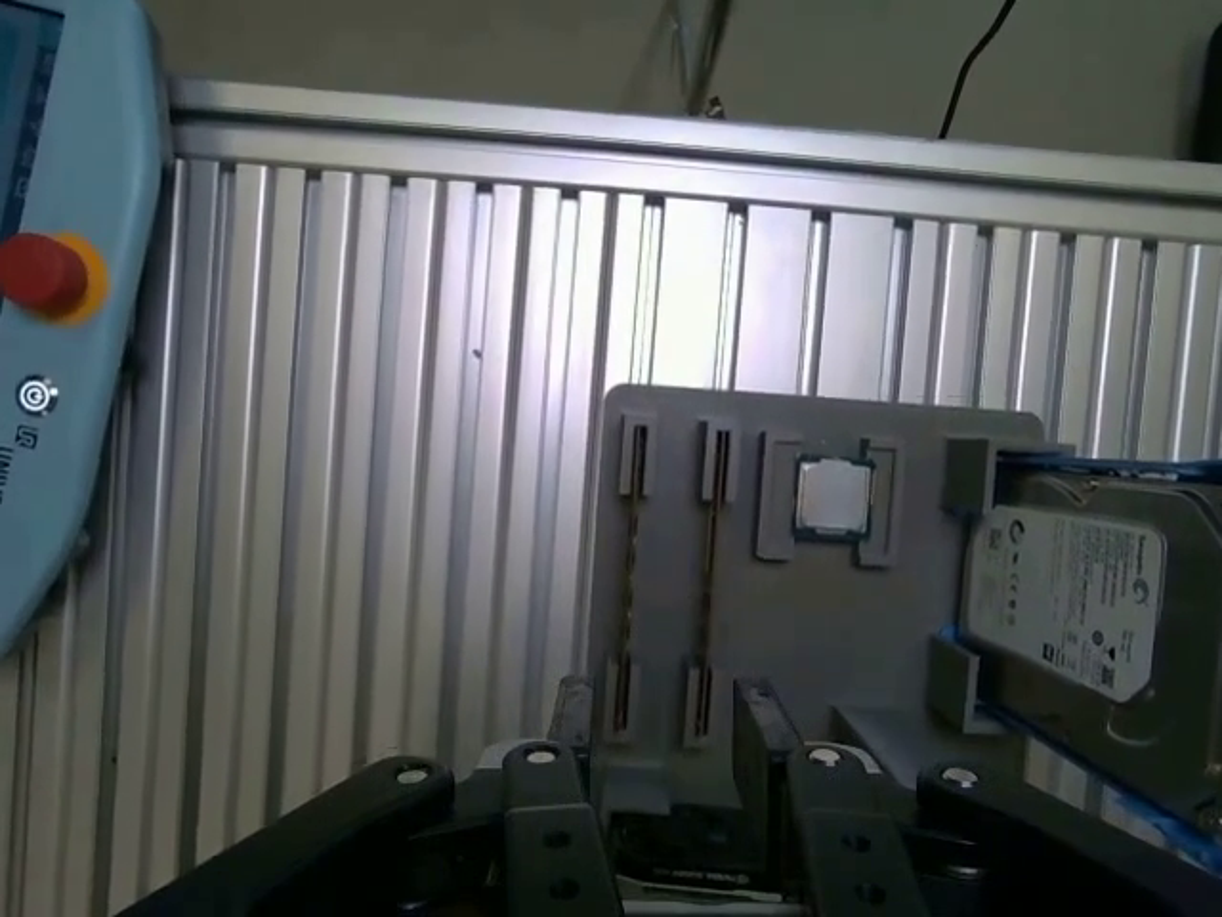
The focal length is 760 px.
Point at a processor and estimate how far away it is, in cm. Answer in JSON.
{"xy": [835, 493], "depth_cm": 33.8}
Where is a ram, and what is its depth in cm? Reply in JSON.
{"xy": [711, 575], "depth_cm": 34.8}
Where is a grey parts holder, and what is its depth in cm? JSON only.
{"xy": [821, 633], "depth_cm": 35.2}
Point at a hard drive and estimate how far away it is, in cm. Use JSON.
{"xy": [1070, 595], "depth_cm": 27.3}
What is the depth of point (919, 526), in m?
0.350
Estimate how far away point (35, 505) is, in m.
0.312
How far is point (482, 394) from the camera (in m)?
0.353
